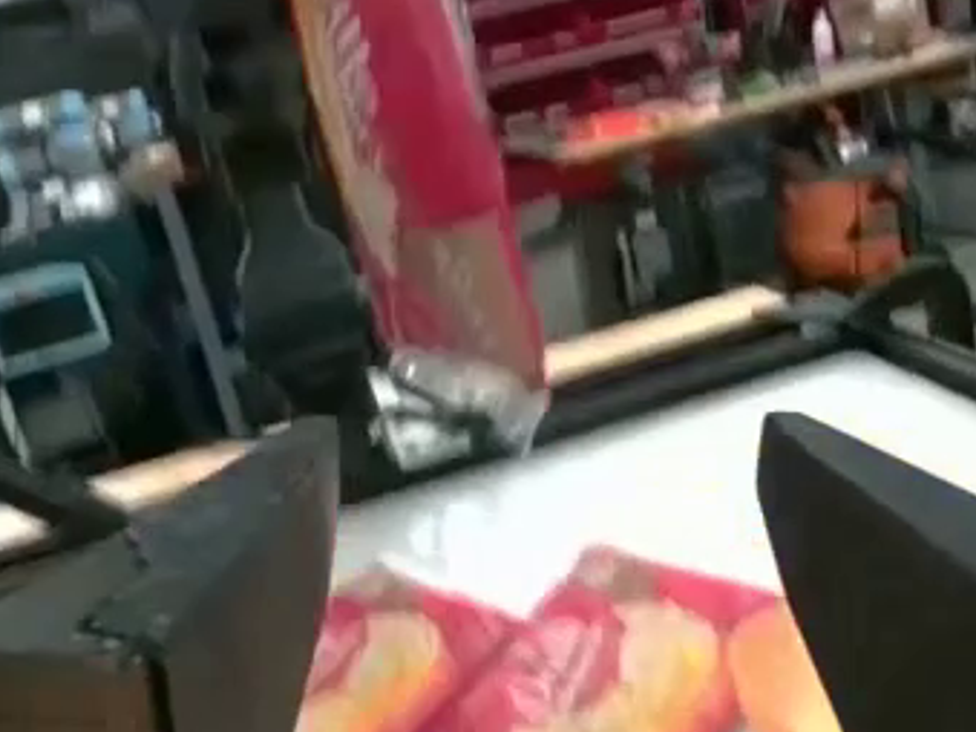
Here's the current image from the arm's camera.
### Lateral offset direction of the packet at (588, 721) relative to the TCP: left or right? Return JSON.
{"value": "right"}

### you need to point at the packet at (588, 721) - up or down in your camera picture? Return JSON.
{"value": "down"}

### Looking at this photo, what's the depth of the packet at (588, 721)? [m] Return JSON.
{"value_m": 0.344}

